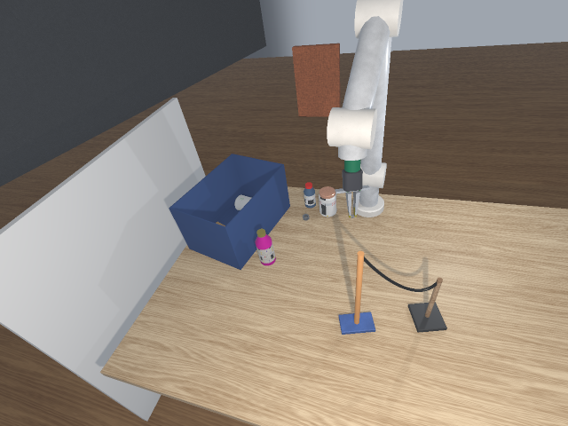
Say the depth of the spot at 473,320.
Close to 87.4 centimeters.
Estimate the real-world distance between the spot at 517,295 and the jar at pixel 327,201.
The distance is about 66.7 centimeters.
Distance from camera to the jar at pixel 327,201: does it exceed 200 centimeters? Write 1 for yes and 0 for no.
0
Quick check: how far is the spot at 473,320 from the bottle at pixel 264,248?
66.1 centimeters or so.
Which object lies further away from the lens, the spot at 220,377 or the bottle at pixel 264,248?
I'd go with the bottle at pixel 264,248.
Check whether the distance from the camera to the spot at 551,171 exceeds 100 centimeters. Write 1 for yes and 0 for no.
1
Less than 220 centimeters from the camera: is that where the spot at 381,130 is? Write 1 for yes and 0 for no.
1
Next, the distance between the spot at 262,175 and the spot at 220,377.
I'd say 77.2 centimeters.
